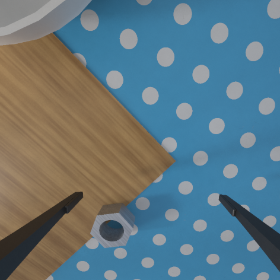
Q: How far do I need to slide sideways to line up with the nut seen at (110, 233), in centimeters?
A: 3.8 cm to the left
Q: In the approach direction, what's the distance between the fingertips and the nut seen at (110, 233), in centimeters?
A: roughly 1.2 cm
